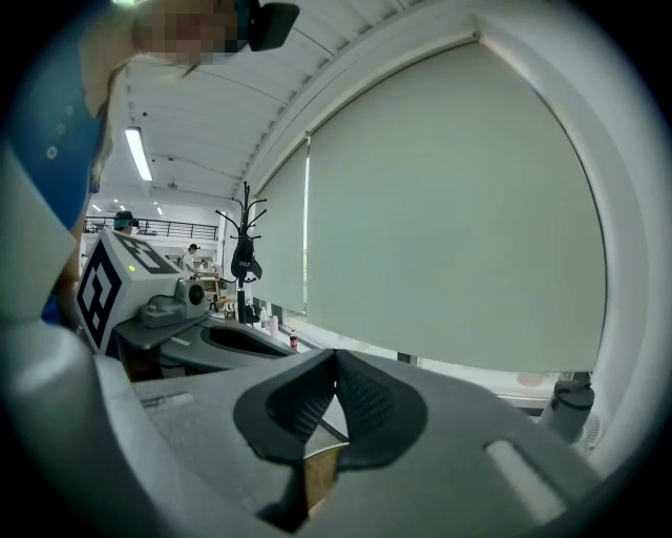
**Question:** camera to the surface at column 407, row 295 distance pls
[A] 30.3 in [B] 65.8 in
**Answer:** A

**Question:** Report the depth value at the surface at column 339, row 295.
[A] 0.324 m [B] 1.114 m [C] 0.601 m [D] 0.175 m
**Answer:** B

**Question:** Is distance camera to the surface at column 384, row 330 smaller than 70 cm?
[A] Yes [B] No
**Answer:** B

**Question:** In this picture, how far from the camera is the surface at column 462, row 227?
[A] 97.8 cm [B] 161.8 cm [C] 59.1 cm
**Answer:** C

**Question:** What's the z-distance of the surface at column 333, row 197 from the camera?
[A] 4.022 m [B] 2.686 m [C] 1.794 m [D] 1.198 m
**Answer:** D

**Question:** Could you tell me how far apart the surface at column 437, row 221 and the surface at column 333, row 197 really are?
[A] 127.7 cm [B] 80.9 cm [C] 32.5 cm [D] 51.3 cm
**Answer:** B

